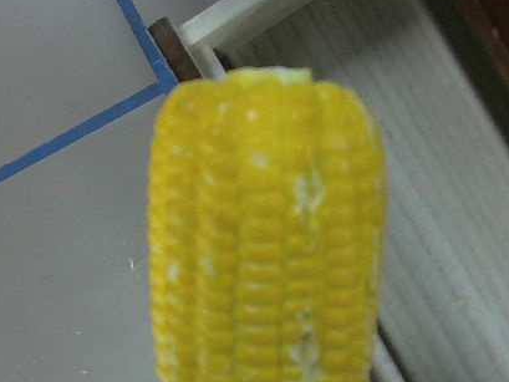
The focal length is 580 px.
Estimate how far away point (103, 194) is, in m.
0.429
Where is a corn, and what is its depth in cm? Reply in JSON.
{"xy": [266, 168], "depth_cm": 9.9}
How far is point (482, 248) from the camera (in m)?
0.288
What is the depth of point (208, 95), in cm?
10.7
